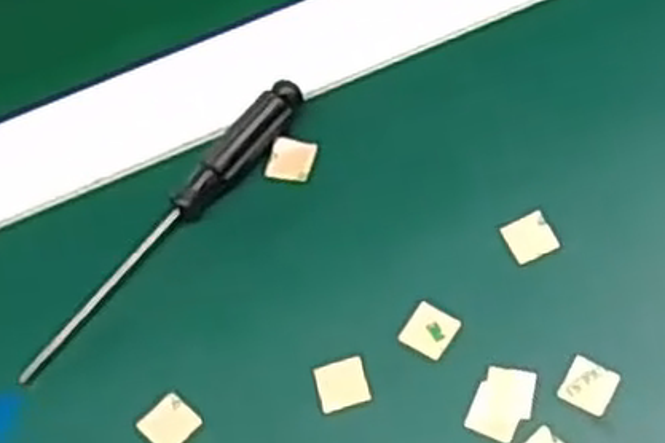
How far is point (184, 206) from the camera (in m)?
0.363
